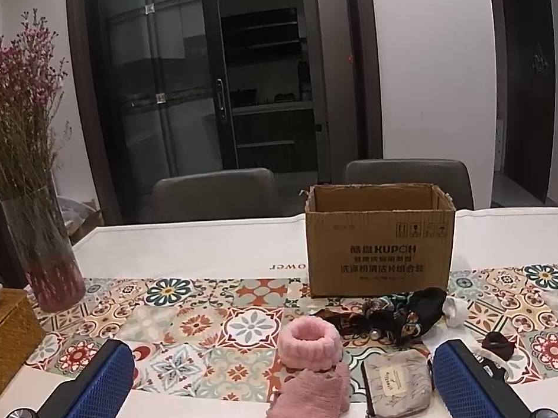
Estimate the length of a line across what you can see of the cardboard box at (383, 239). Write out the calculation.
Physical size ≈ 22.8 cm
Edge pixels: (306, 241), (452, 238)
Size in the image = √((452 − 306)² + (241 − 238)²) = 146 px
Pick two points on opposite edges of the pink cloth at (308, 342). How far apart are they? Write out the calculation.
Physical size ≈ 8.2 cm
Edge pixels: (278, 340), (342, 345)
Size in the image = √((342 − 278)² + (345 − 340)²) = 64 px
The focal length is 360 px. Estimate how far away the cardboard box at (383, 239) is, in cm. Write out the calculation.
Distance = focal length × physical size ÷ size in the image = 360 × 22.8 ÷ 146 = 56.2 cm
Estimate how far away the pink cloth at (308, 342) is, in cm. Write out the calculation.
Distance = focal length × physical size ÷ size in the image = 360 × 8.2 ÷ 64 = 46.1 cm
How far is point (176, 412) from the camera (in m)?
0.405
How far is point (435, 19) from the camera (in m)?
1.322
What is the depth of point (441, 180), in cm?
93.5
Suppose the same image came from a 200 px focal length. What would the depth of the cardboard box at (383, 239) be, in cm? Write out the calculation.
Distance = focal length × physical size ÷ size in the image = 200 × 22.8 ÷ 146 = 31.2 cm
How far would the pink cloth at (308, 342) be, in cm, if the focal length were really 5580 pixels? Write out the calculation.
Distance = focal length × physical size ÷ size in the image = 5580 × 8.2 ÷ 64 = 714.9 cm
